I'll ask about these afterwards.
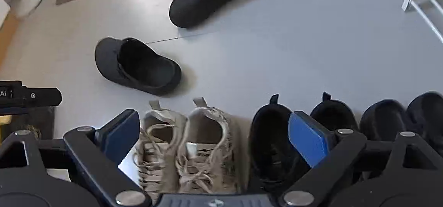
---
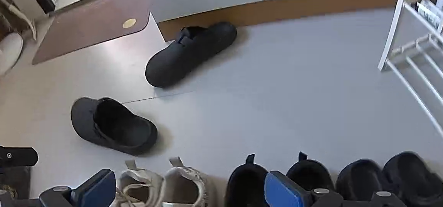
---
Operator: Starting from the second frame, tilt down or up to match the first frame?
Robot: down
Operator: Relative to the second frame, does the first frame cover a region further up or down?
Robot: down
